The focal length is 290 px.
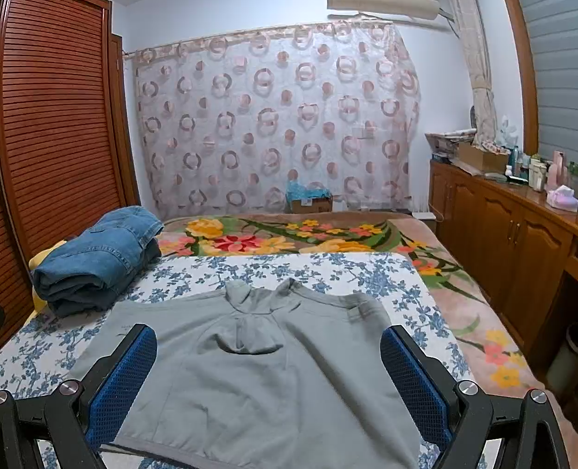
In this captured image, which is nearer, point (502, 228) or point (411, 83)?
point (502, 228)

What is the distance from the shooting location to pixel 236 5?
67.64 inches

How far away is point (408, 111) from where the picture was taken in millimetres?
1895

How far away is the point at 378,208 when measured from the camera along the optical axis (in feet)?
6.96

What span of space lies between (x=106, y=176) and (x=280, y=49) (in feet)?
4.96

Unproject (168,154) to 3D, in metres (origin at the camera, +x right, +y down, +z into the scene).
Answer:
(-0.951, -0.650, 2.119)

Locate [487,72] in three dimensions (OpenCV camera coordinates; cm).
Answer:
(142.0, -115.5, 144.7)

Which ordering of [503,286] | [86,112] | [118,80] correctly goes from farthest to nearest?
[118,80], [503,286], [86,112]

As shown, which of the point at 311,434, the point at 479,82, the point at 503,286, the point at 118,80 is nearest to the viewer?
the point at 311,434

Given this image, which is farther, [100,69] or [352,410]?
[100,69]

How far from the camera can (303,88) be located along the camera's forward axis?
1.92 m

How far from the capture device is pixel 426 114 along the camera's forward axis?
1897 millimetres

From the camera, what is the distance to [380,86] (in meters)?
1.86

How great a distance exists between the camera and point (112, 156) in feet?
4.02

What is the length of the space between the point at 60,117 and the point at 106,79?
15.87 inches

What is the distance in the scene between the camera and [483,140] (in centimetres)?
159.3

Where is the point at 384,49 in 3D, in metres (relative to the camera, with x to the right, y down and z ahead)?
(0.738, -1.383, 1.762)

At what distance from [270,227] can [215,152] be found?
1051 millimetres

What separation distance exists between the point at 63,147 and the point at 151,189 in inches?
53.52

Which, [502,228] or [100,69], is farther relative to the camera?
[502,228]

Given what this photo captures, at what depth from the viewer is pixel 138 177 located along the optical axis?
2.18 metres

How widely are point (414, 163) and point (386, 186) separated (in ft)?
0.97

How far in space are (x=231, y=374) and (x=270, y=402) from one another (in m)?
0.05
